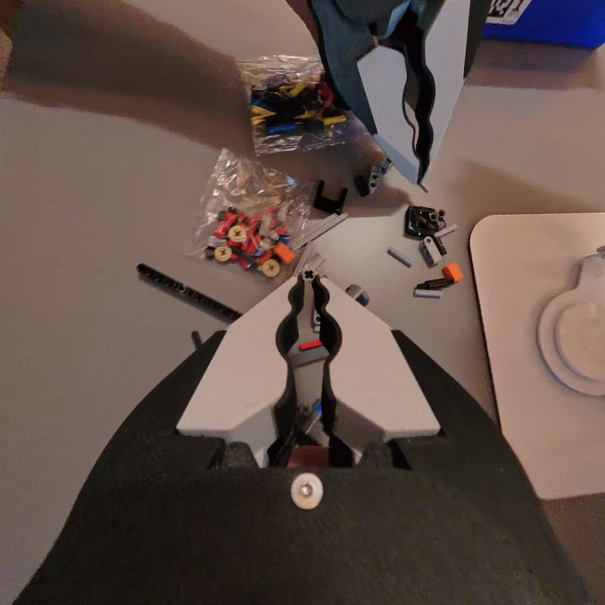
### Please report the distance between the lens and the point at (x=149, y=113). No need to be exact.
approximately 23 centimeters

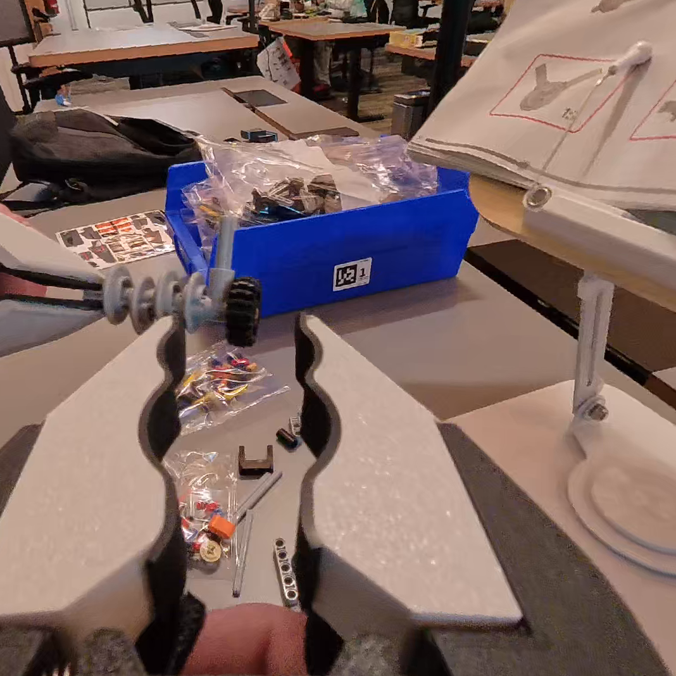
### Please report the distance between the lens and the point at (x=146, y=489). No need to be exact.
approximately 7 centimeters

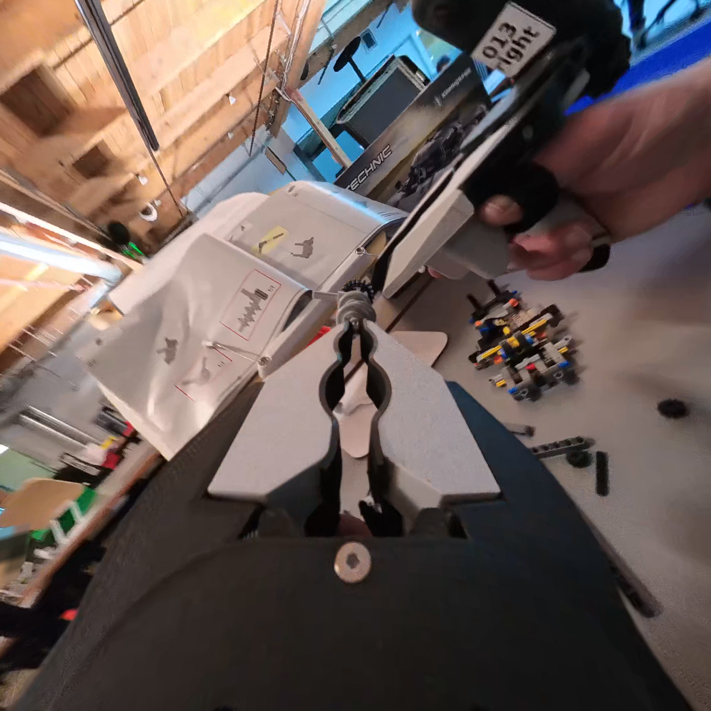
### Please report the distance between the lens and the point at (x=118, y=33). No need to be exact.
approximately 301 centimeters

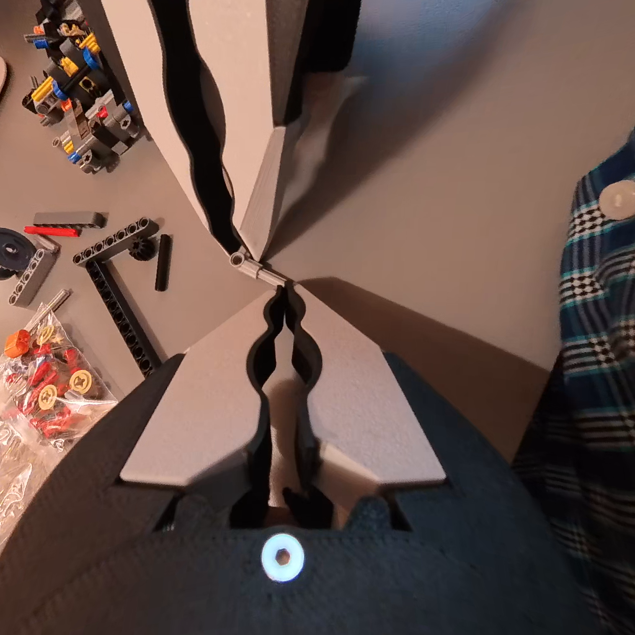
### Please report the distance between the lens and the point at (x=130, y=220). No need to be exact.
approximately 19 centimeters

